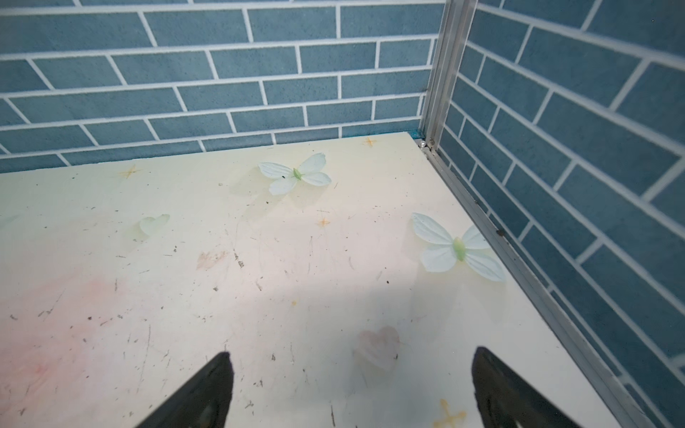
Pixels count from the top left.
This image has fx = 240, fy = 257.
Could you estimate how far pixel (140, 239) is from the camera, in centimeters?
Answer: 28.3 centimeters
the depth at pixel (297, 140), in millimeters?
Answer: 445 millimeters
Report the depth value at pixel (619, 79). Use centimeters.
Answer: 19.6 centimeters
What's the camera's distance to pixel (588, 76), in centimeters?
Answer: 21.7 centimeters
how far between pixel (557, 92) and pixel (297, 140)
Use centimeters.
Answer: 36.6 centimeters
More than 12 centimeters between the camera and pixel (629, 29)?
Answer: yes
